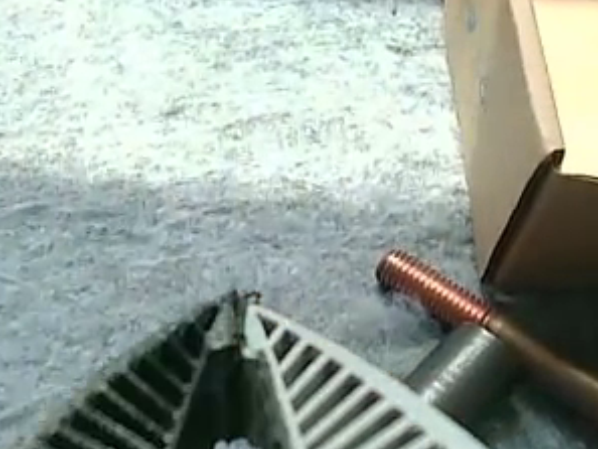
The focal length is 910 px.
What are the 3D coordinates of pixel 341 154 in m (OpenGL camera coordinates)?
(0.011, 0.018, -0.232)

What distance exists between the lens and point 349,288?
0.694 feet

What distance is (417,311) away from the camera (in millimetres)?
209

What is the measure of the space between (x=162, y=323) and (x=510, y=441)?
3.12 inches

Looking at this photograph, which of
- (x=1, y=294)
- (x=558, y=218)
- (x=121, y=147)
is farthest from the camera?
(x=121, y=147)

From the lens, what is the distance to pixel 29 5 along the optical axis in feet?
0.836

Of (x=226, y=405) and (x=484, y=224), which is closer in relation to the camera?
(x=226, y=405)

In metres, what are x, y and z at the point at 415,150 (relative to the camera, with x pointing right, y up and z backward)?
(0.030, 0.019, -0.234)

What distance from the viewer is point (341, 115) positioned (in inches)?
9.42

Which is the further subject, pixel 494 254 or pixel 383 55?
pixel 383 55

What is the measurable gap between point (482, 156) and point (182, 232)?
0.241 ft

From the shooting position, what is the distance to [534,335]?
20.7 centimetres

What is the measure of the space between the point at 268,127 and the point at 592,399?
0.103 m

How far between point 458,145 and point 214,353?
0.435 feet

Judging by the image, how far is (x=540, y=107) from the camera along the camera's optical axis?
0.573 ft

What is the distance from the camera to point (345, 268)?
21.4 centimetres

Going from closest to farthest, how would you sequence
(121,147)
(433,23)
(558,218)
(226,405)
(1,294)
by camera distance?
(226,405) → (558,218) → (1,294) → (121,147) → (433,23)

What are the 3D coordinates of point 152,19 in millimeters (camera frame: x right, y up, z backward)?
(-42, 58, -254)

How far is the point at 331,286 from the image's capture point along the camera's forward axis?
0.211m

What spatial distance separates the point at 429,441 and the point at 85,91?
168 millimetres

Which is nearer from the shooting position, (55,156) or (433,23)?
(55,156)

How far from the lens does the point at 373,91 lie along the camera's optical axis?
244 mm

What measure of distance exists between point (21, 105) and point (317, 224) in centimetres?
8.4
